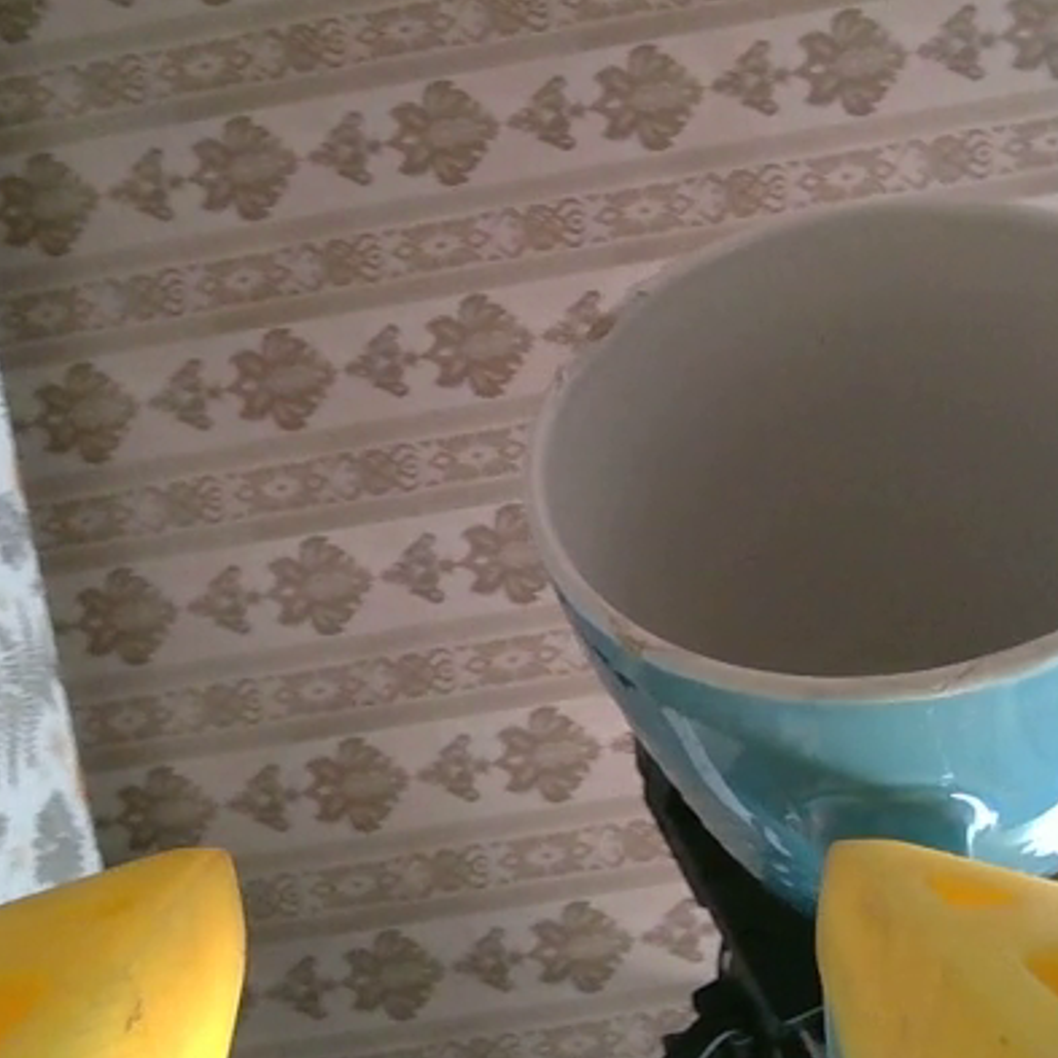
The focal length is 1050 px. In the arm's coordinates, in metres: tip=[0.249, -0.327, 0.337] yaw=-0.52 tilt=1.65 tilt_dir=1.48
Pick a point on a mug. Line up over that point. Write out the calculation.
Mug: at (900, 494)
Where the gripper would land: left of the image
Offset right in the image ≈ -0.023 m (measured parallel to the ground, though from here the point appears right of the landing spot)
Offset up in the image ≈ 0.069 m
Image right, in the arm's axes = (cos(yaw), sin(yaw)) = (cos(-0.52), sin(-0.52)) = (0.868, -0.497)
Image up, in the arm's axes = (-sin(yaw), cos(yaw)) = (0.497, 0.868)
Move = offset right × image right + offset up × image up = -0.023 × (0.868, -0.497) + 0.069 × (0.497, 0.868) = (0.014, 0.071) m
New position = tip + move = (0.249, -0.327) + (0.014, 0.071) = (0.263, -0.256) m
Length of the move = √(0.014² + 0.071²) = 0.072 m
Lined up before moving (within 0.02 m)? 0.072 ≥ 0.02, so no
